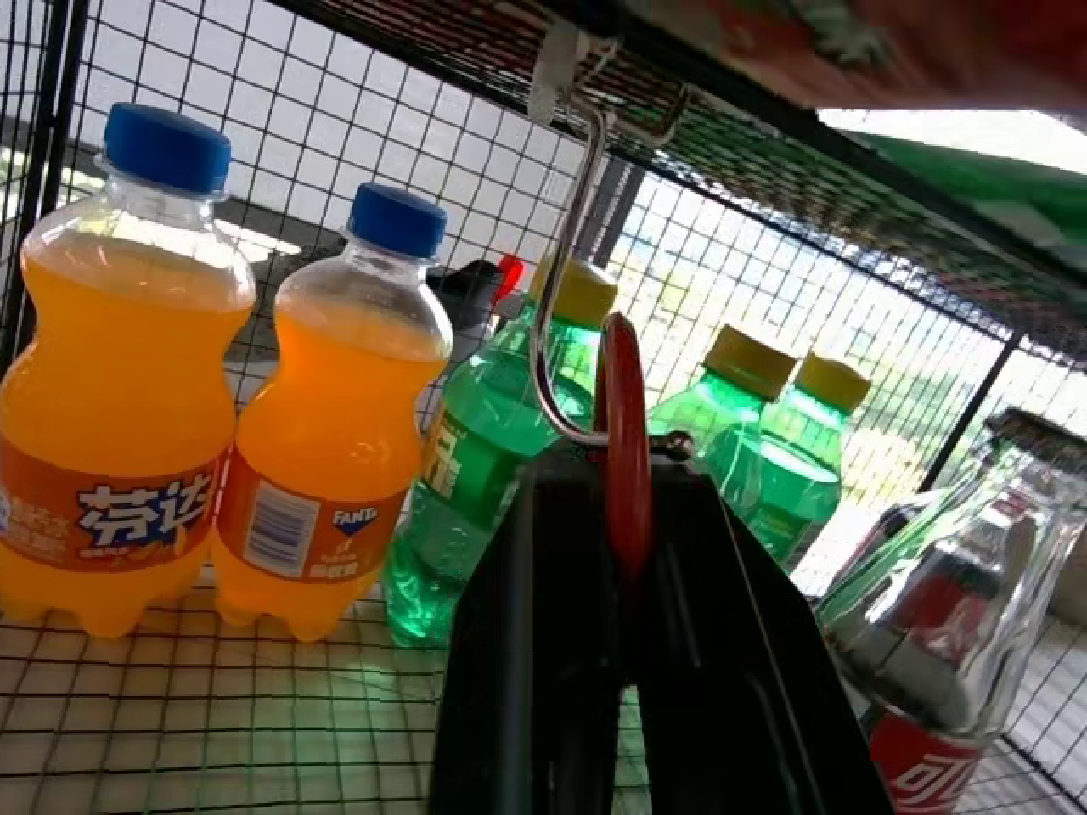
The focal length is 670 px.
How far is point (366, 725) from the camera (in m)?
0.22
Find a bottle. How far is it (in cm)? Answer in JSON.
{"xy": [114, 399], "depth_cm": 18.4}
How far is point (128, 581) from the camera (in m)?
0.20
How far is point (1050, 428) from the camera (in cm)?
14.9
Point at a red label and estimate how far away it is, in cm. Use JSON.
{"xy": [303, 539], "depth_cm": 21.6}
